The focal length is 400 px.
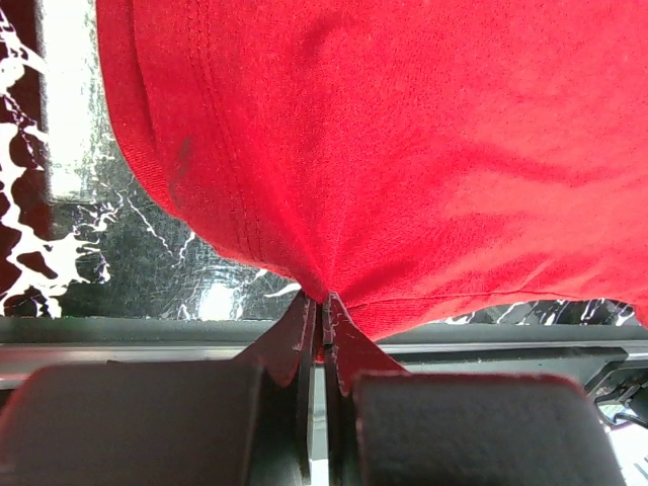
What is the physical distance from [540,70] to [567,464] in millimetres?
214

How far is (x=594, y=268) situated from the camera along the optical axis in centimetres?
28.7

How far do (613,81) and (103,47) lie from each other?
0.245 meters

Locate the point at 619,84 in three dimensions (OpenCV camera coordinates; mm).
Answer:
(160, -89, 213)

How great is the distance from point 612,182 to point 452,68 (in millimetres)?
156

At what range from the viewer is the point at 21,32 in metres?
0.130

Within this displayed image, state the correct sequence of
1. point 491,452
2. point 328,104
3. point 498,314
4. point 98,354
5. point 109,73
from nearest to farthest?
point 491,452 → point 109,73 → point 328,104 → point 98,354 → point 498,314

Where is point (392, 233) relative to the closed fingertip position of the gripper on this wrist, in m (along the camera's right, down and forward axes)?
(0.035, -0.026, 0.046)

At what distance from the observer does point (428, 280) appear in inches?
8.13

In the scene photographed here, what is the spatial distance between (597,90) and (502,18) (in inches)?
3.19

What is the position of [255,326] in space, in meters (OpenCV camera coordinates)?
(-0.043, 0.049, 0.241)

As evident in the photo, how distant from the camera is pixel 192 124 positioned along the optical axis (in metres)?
0.147

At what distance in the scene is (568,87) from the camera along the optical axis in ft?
0.672

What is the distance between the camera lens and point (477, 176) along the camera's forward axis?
208 mm

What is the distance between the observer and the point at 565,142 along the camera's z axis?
22.4 centimetres

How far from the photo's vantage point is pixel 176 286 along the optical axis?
0.206 metres

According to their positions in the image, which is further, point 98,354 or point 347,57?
point 98,354

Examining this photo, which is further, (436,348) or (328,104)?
(436,348)

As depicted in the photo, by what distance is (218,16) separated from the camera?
0.459 feet

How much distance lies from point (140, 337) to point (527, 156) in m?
0.239

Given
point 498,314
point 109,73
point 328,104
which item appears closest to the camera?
point 109,73

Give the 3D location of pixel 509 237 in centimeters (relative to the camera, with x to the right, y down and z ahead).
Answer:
(11.1, -0.6, 23.7)

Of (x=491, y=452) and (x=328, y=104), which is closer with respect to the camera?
(x=491, y=452)

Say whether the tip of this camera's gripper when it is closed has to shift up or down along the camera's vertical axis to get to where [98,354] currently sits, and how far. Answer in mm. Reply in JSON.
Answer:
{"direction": "down", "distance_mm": 41}

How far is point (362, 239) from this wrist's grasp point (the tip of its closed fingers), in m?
0.049

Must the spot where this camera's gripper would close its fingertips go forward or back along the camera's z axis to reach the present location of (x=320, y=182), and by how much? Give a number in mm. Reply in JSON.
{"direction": "forward", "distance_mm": 23}

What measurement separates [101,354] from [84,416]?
0.732 feet
